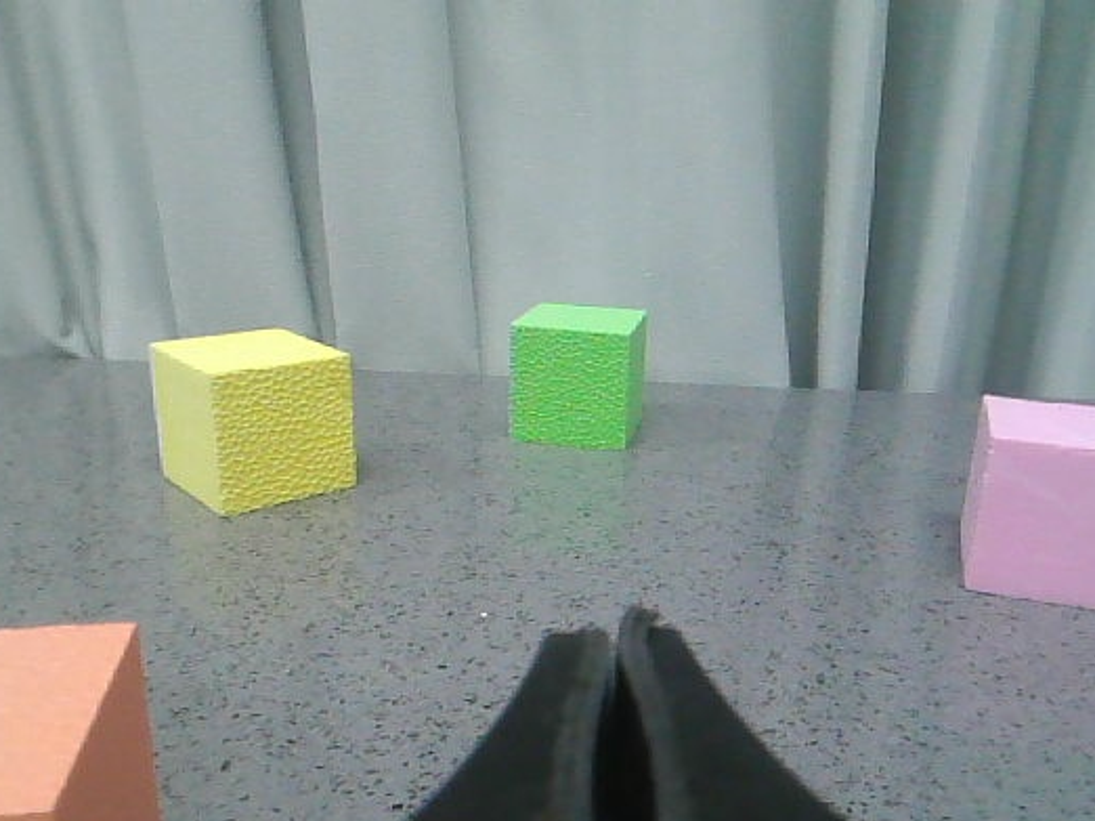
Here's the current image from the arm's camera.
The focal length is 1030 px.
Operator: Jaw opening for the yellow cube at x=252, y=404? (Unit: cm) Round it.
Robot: 8 centimeters
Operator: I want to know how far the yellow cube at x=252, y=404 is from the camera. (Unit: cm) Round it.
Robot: 41 centimeters
